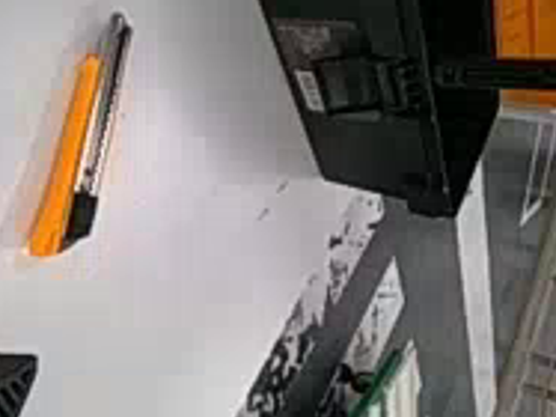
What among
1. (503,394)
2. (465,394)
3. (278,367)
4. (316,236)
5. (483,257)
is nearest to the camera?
(316,236)

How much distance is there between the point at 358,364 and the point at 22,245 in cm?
284.9

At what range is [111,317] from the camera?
461 millimetres

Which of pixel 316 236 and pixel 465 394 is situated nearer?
pixel 316 236

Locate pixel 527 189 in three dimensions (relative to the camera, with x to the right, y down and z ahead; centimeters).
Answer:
(240.7, -19.3, 622.5)

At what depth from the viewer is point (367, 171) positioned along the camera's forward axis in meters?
0.634

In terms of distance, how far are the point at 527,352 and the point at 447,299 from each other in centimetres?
313.5

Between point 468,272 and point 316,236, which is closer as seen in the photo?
point 316,236

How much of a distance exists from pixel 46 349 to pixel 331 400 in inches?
102.43

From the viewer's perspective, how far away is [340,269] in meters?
2.688

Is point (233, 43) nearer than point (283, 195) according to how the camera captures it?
Yes

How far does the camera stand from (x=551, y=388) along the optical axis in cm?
718.9

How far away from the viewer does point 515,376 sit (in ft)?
22.131

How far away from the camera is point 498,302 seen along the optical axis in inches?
232.18

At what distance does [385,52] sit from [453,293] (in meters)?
4.087

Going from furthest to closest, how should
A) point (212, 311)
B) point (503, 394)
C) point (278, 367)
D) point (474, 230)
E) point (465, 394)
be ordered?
point (503, 394)
point (465, 394)
point (474, 230)
point (278, 367)
point (212, 311)

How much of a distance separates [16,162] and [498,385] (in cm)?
702.1

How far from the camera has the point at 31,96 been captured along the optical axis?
0.365 m

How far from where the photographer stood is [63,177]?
38.3cm

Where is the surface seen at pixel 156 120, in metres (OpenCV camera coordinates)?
(-0.087, -0.063, 0.459)

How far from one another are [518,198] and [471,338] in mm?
1501

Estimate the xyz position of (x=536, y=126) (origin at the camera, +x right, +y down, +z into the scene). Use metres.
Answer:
(2.447, -0.778, 6.064)

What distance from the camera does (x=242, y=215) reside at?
0.581m
